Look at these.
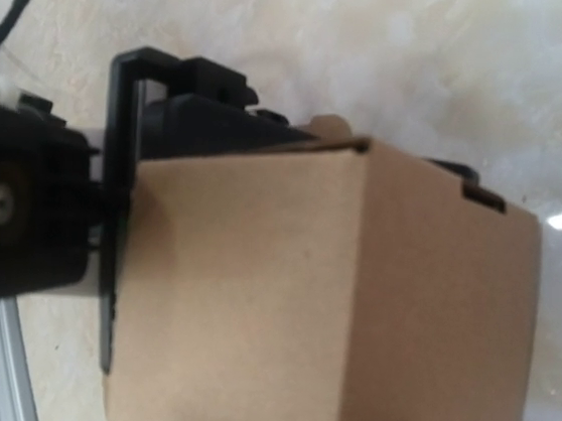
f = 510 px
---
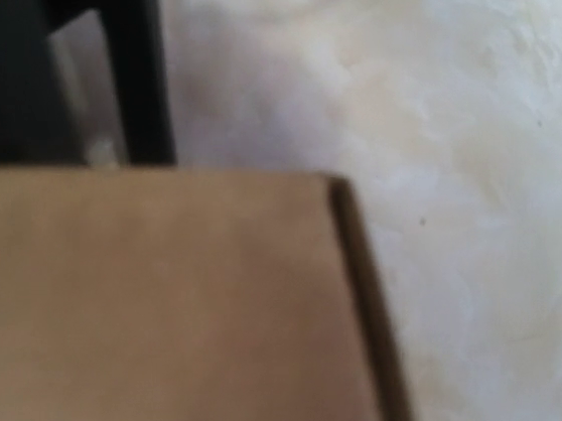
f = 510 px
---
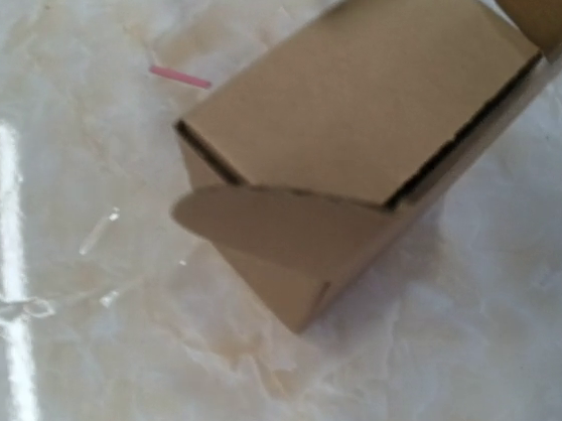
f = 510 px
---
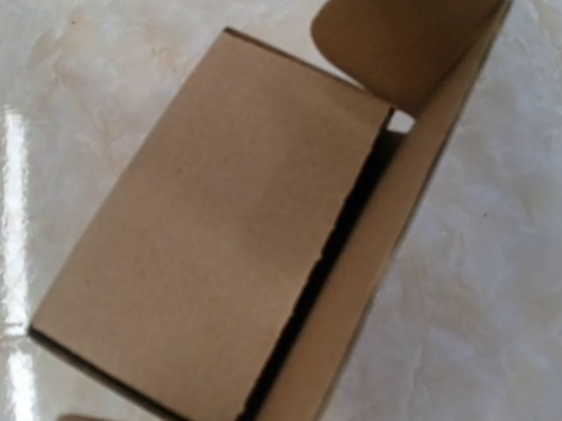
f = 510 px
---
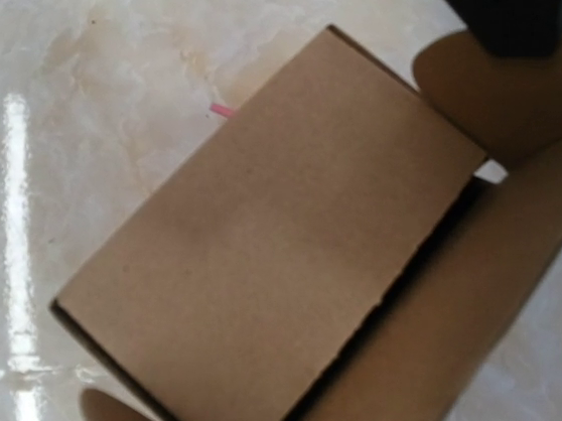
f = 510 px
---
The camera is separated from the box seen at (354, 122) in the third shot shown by 6 inches.
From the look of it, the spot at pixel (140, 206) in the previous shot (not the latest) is 5 inches from the camera.
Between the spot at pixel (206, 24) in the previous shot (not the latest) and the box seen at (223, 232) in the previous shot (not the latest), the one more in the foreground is the box seen at (223, 232) in the previous shot (not the latest).
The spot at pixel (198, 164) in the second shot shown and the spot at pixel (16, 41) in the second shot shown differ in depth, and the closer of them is the spot at pixel (16, 41) in the second shot shown.
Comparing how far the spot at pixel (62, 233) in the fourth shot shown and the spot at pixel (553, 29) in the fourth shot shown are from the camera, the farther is the spot at pixel (553, 29) in the fourth shot shown.
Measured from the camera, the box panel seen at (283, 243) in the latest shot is 5 inches away.
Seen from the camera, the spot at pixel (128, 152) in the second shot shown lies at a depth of 5 inches.
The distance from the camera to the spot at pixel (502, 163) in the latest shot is 5 inches.
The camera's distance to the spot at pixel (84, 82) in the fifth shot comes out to 10 inches.
